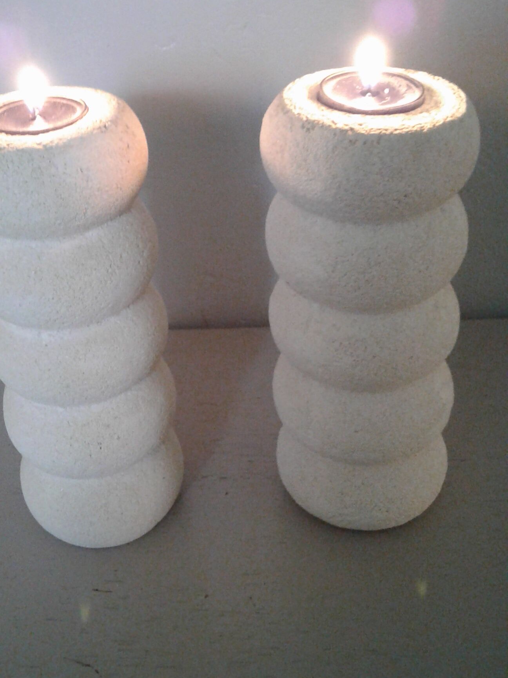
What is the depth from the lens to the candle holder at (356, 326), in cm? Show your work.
Opposite edges: (356, 71), (356, 530)
Physical size across the line of sight ≈ 20.0 cm
Size in pixels = 530 − 71 = 459 px
Focal length ≈ 840 px
Distance = focal length × physical size ÷ size in pixels = 840 × 20.0 ÷ 459 = 36.6 cm
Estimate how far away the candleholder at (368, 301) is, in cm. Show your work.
Opposite edges: (357, 72), (357, 529)
Physical size across the line of sight ≈ 19.9 cm
Size in pixels = 529 − 72 = 457 px
Distance = focal length × physical size ÷ size in pixels = 840 × 19.9 ÷ 457 = 36.6 cm
